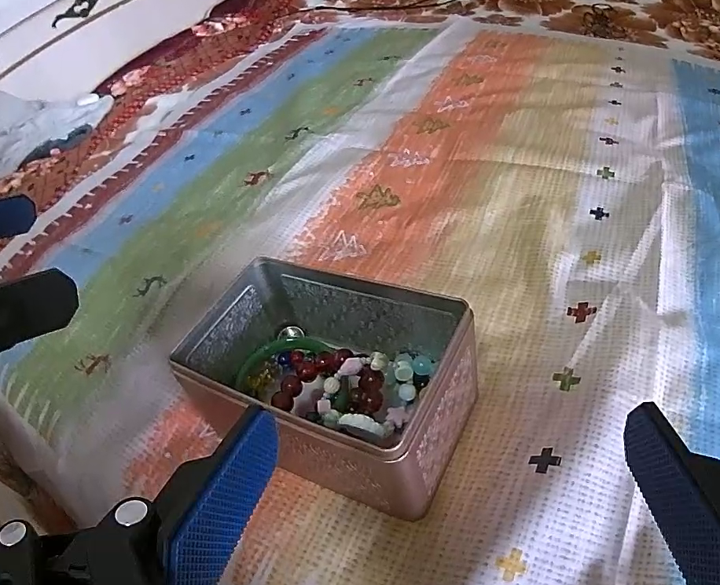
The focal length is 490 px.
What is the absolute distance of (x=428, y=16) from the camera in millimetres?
799

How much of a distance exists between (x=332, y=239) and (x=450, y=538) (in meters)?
0.256

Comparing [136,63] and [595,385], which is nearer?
[595,385]

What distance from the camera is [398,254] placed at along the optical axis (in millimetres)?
370

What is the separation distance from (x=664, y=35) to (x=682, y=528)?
2.860ft

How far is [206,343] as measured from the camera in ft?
0.872

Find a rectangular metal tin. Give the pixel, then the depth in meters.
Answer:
[431,451], 0.206 meters

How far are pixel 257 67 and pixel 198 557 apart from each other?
2.677 feet

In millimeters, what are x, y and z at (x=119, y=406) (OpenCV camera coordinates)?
(-174, 79, 308)

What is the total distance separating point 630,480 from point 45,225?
0.650 metres

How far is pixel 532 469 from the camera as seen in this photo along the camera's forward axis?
0.720 feet

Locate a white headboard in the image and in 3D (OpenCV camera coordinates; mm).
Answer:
[90, 10], at (-661, -625, 849)

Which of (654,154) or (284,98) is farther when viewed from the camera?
(284,98)

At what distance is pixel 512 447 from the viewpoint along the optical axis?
234mm

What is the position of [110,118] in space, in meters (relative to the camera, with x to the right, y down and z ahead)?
(-0.452, -0.293, 0.731)

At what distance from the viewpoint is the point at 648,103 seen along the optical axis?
47.3cm

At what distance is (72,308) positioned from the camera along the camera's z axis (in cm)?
12.9

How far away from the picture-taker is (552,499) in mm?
205

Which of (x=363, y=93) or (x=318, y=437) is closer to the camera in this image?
(x=318, y=437)
